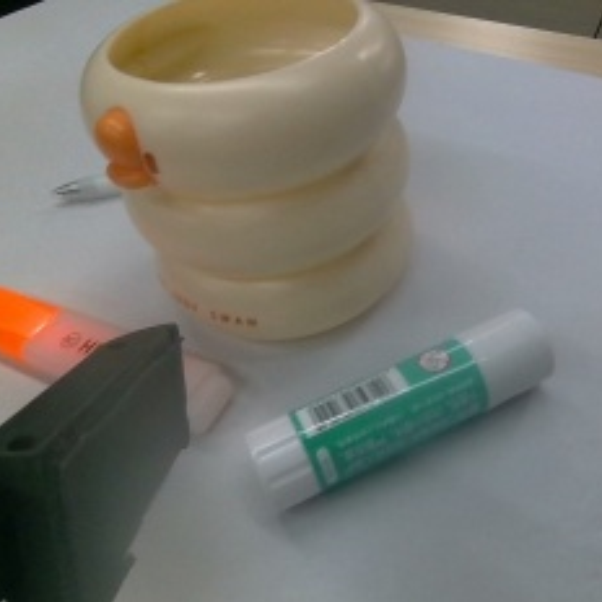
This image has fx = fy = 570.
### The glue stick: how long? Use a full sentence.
The estimate for the length of the glue stick is 3.7 inches.

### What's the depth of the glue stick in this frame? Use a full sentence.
From where the picture was taken, the glue stick is about 6.4 inches away.

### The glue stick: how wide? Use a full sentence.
Side to side, the width of the glue stick is about 0.9 inches.

